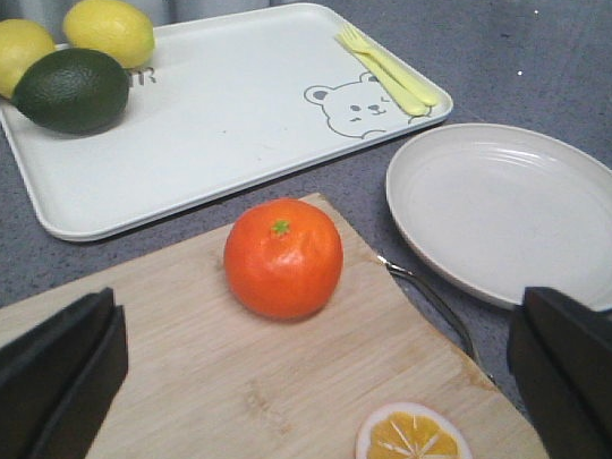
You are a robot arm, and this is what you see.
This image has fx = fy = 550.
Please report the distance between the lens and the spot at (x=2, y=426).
0.069m
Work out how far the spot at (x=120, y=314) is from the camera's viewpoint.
0.100m
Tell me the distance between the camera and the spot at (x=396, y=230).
0.418m
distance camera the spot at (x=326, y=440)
0.288m
